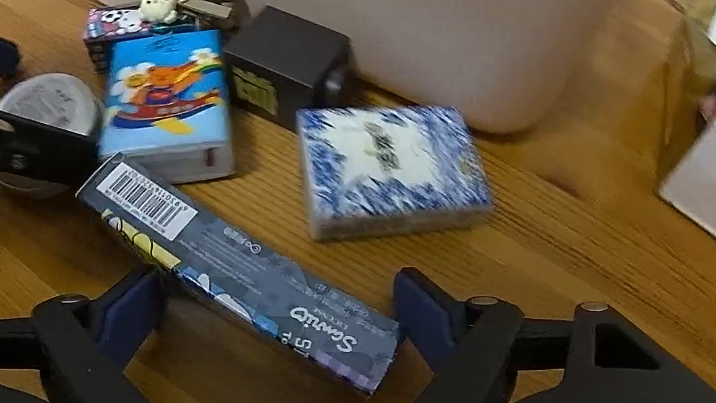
Prompt: Would the barcode mostly fit inside a crop of the image's left half?
Response: Yes

Prompt: Would the left-right distance between the barcode and the blue-and-white patterned pack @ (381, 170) start shrinking if the barcode rolled toward the right of the picture?
Response: Yes

